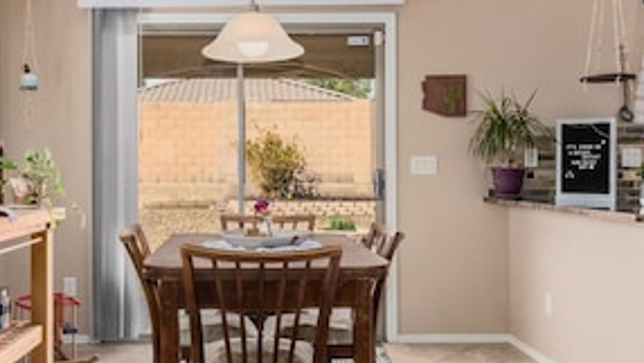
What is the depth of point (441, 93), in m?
4.188
